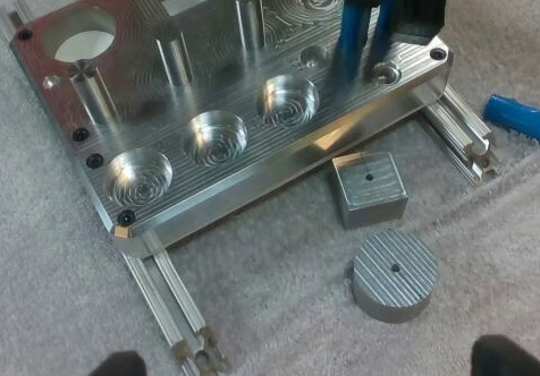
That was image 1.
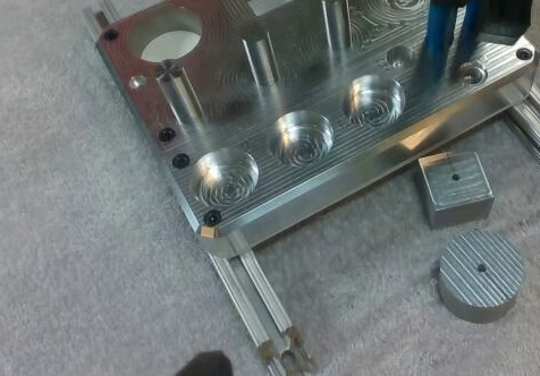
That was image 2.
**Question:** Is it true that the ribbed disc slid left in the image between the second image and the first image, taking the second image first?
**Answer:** yes

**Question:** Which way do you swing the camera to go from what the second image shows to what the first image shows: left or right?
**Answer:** right

